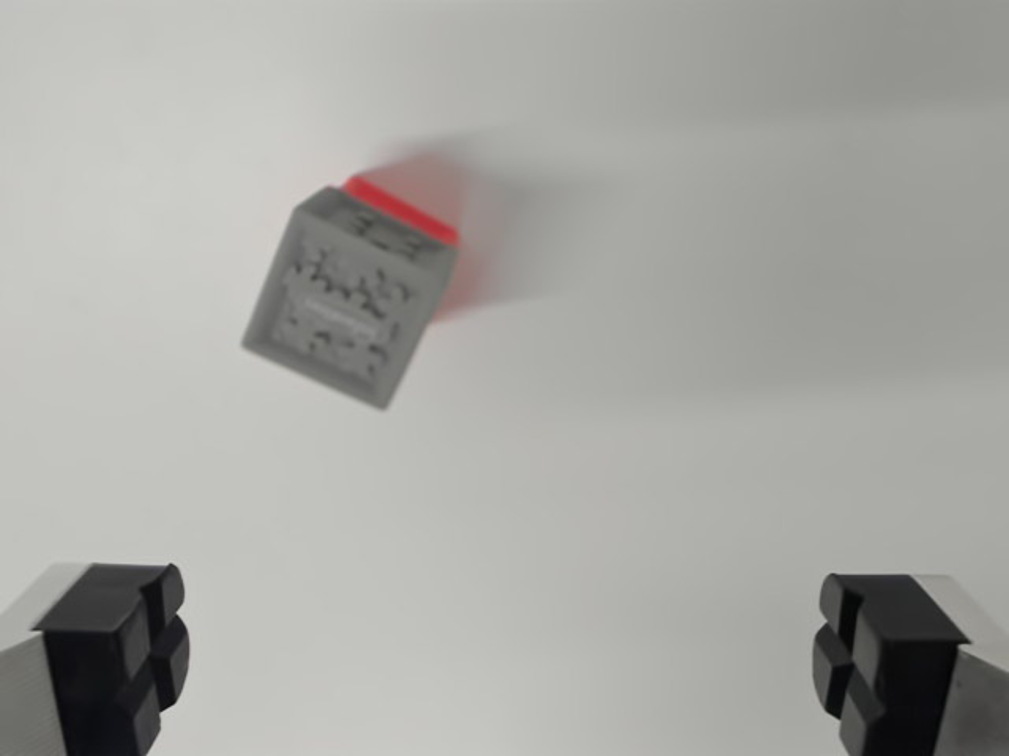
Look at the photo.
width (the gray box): 5 centimetres.
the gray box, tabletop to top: 11 centimetres.
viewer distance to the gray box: 28 centimetres.
